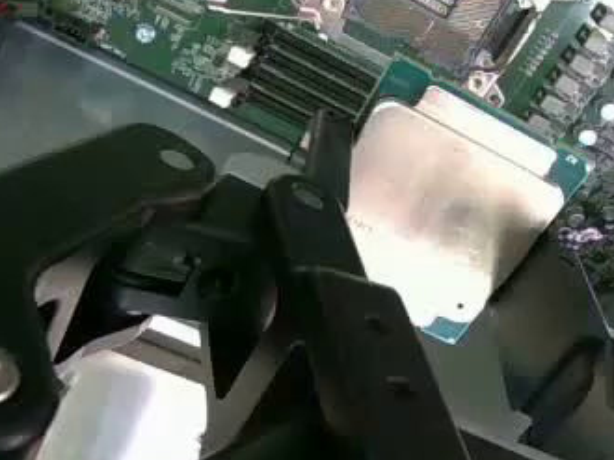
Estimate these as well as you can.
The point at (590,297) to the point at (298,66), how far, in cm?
I'd say 21.6 cm.
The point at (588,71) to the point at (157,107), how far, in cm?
I'd say 18.4 cm.
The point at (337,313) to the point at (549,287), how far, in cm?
I'd say 7.2 cm.
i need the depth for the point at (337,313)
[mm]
I'd say 85 mm.
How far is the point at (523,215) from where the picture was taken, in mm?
I'd estimate 149 mm.
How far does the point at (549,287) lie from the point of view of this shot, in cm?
Estimated at 14.1 cm.
